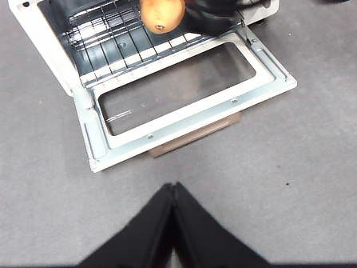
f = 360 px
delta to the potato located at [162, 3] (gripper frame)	Left 14 millimetres / up 49 millimetres / forward 399 millimetres.
